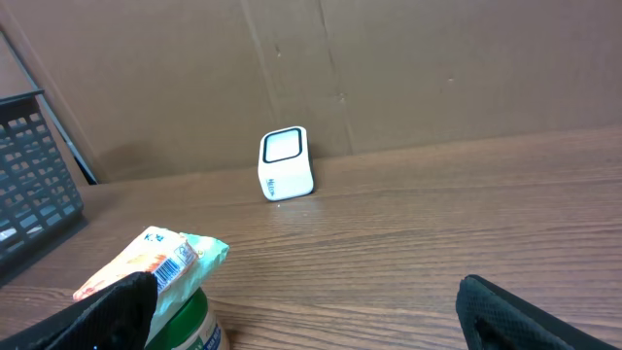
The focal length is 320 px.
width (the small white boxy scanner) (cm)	9.0
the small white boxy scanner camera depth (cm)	53.1
